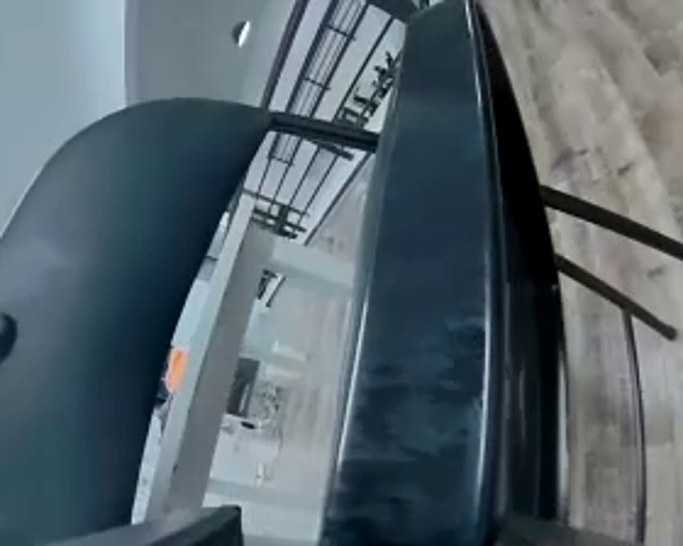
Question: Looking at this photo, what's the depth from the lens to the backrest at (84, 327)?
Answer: about 21.8 cm

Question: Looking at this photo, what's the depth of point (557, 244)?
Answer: about 91.0 cm

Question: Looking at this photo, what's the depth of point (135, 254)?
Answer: about 24.9 cm

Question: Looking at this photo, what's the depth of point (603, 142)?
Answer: about 85.9 cm

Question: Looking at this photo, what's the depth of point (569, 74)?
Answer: about 107.5 cm

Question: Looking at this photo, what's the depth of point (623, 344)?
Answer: about 63.4 cm

